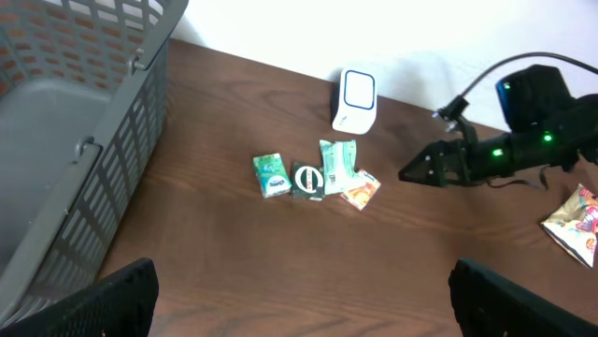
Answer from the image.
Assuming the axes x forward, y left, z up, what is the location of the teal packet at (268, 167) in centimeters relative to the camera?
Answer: 55.7, 5.9, 0.4
